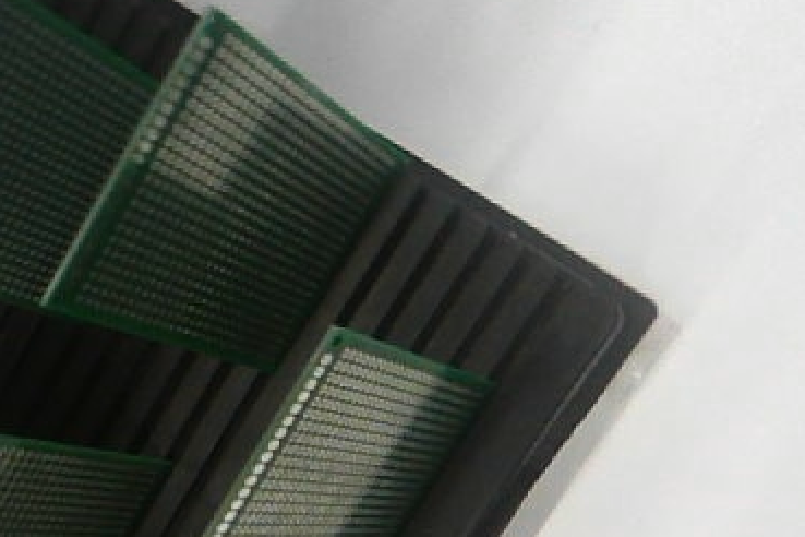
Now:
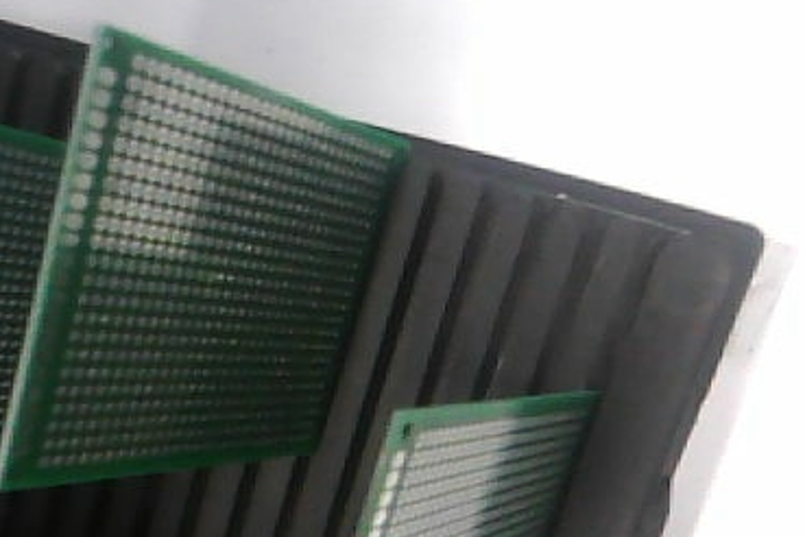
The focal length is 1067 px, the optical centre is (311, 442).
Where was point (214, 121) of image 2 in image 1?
[269, 96]
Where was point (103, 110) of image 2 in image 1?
[195, 64]
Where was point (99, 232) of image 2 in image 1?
[166, 147]
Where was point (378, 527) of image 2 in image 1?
[300, 402]
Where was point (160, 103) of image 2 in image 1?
[235, 72]
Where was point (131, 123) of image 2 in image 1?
[211, 79]
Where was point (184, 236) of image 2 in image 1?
[223, 171]
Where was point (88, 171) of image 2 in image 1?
[172, 102]
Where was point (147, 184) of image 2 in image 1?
[208, 125]
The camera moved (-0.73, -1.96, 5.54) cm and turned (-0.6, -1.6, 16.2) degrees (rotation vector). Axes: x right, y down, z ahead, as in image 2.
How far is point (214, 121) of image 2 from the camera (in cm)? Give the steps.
Match in image 1: (269, 96)
Lens distortion: small
Without the rotation = (269, 96) rotated by (0.6, 1.6, -16.2) degrees = (202, 106)
Parallax in y = 106 - 121 = -15 px
Pixels from centre = 106 - 442 = -336 px
Depth = (focal length · move down - pixels from centre · move ahead) / parallax = (1067 · (-1.96) - (-336) · 5.54) / (-15) = (-2091.32 - (-1861.44)) / (-15) = -229.88 / (-15) = 15.3 cm
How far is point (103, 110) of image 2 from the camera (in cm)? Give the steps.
Match in image 1: (195, 64)
Lens distortion: small
Without the rotation = (195, 64) rotated by (0.6, 1.6, -16.2) degrees = (122, 96)
Parallax in x = 122 - 103 = 19 px
Pixels from centre = 122 - 311 = -189 px
Depth = (focal length · move right - pixels from centre · move ahead) / parallax = (1067 · (-0.73) - (-189) · 5.54) / 19 = (-778.91 - (-1047.06)) / 19 = 268.15 / 19 = 14.1 cm
